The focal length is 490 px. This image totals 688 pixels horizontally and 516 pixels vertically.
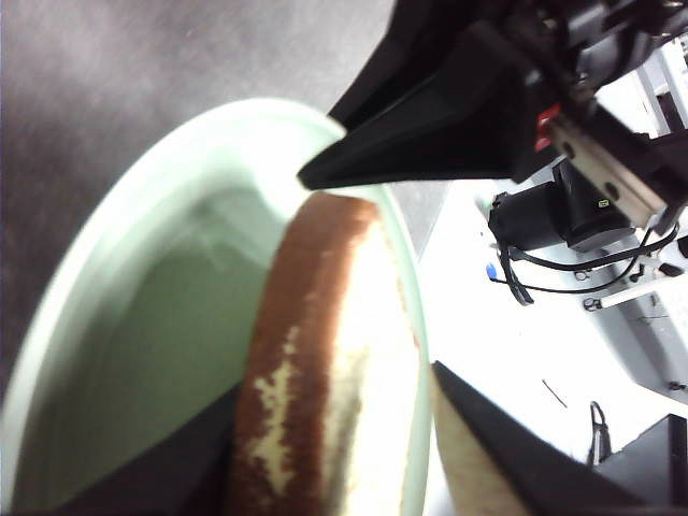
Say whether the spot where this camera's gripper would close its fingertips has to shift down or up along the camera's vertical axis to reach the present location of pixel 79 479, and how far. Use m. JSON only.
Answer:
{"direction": "down", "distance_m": 0.030}

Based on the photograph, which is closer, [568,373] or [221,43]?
[221,43]

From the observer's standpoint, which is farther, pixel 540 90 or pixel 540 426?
pixel 540 426

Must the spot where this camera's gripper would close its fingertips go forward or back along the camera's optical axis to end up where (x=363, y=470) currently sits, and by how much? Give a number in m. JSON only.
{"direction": "back", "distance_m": 0.033}

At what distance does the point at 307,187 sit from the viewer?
6.98 inches

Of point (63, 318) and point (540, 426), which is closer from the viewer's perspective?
point (63, 318)

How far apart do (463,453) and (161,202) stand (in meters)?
0.10

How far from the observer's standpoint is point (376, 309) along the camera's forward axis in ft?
0.32

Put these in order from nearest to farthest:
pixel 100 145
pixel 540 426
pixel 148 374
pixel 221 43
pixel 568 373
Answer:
pixel 148 374, pixel 100 145, pixel 221 43, pixel 540 426, pixel 568 373

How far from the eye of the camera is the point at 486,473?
0.08 m

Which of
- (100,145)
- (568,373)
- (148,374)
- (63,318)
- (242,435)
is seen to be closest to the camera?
(242,435)

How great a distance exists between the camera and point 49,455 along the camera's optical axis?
0.375ft

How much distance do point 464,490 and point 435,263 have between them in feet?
1.07

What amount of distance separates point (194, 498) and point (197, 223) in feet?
0.36

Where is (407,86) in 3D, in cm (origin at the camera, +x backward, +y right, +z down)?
(-18.1, 2.1, -6.4)

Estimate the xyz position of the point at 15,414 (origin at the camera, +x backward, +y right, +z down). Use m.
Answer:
(-0.091, -0.063, 0.029)

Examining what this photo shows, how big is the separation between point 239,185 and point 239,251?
1.16 inches

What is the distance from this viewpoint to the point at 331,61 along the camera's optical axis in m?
0.38

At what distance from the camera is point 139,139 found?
0.815 ft

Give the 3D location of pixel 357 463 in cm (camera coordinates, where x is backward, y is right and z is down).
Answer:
(-8.8, 0.1, 3.7)

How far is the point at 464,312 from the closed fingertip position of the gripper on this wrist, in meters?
0.32

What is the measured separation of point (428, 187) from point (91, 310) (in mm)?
347

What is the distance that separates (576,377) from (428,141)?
1.623 feet

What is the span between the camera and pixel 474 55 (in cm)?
14.9

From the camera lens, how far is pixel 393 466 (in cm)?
10.4

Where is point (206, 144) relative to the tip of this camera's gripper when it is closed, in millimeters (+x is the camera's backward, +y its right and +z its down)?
(-22, -44, -63)

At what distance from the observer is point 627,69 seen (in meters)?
0.16
